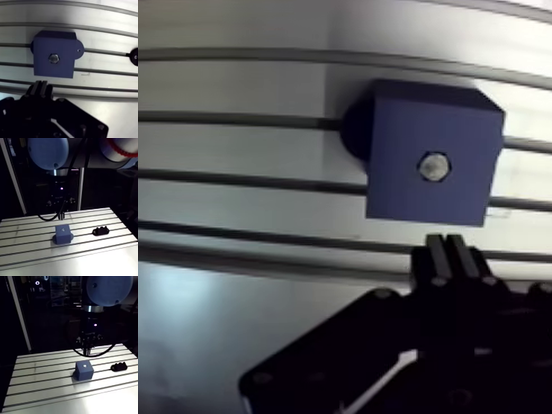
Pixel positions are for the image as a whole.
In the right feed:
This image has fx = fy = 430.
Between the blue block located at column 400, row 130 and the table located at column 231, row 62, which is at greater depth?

The table.

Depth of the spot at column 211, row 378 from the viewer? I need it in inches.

About 16.9 in.

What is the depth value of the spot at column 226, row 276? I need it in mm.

About 363 mm.

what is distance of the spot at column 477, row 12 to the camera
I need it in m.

About 0.265 m.

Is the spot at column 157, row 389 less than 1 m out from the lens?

Yes.

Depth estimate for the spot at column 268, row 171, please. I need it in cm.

About 32.9 cm.

